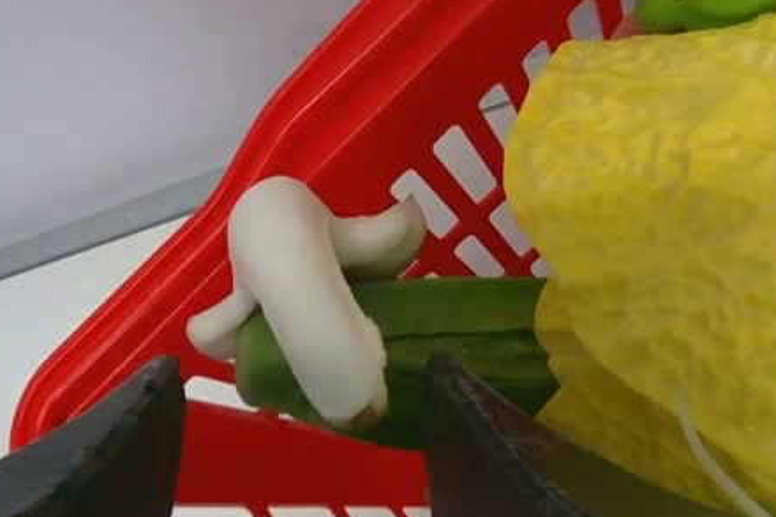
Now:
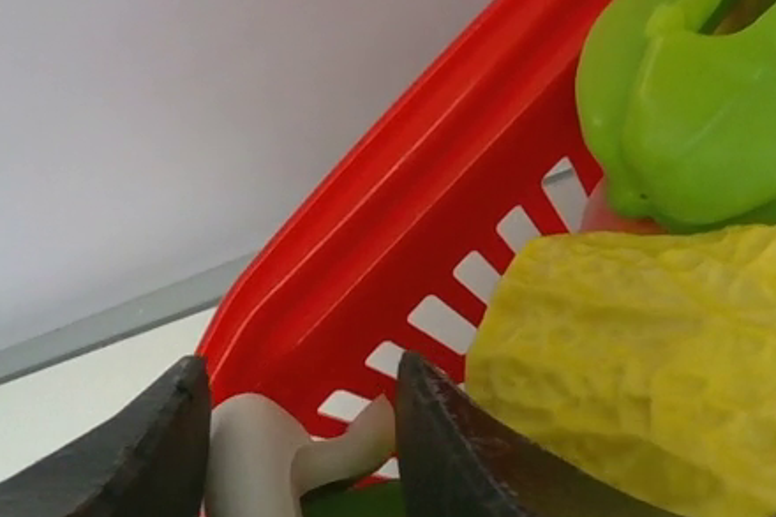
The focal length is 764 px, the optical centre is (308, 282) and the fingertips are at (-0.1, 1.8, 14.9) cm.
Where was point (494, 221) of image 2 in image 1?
[526, 48]
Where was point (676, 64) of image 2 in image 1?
out of view
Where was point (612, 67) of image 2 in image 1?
out of view
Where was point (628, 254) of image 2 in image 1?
[665, 43]
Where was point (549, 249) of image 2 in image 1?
[585, 48]
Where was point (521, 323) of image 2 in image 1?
[560, 108]
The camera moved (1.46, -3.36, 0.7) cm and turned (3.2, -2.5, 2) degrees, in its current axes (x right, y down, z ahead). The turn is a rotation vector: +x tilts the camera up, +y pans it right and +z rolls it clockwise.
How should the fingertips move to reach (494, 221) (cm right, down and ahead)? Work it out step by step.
In image 1: (526, 48)
Lens distortion: small
Without the rotation = (526, 48) rotated by (-3.2, 2.5, -2) degrees = (551, 83)
Parallax in y = 83 - 221 = -138 px
Pixels from centre = 83 - 282 = -199 px
Depth = (focal length · move down - pixels from centre · move ahead) / parallax = (764 · (-3.36) - (-199) · 0.7) / (-138) = (-2567.04 - (-139.3)) / (-138) = -2427.74 / (-138) = 17.6 cm
Right of the camera = (x - centre x) · depth / focal length = (494 - 308) · 17.6 / 764 = 4.3 cm
Down from the camera = (y - centre y) · depth / focal length = (221 - 282) · 17.6 / 764 = -1.4 cm
Offset = (right, down, depth) - fingertips = (4.3, -1.4, 17.6) - (-0.1, 1.8, 14.9) = (4.4, -3.2, 2.7) cm
If I closed now, would that point be between the fingertips? no
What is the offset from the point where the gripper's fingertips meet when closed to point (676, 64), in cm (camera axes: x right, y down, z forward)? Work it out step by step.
In image 1: out of view, so can't triangulate
Depth by eye ≈ 13.0 cm
Right of the camera = (x - centre x) · depth / focal length = (676 - 308) · 13.0 / 764 = 6.3 cm
Down from the camera = (y - centre y) · depth / focal length = (64 - 282) · 13.0 / 764 = -3.7 cm
Offset = (right, down, depth) - fingertips = (6.3, -3.7, 13.0) - (-0.1, 1.8, 14.9) = (6.4, -5.5, -1.9) cm
If I closed now, would that point be between the fingertips? no
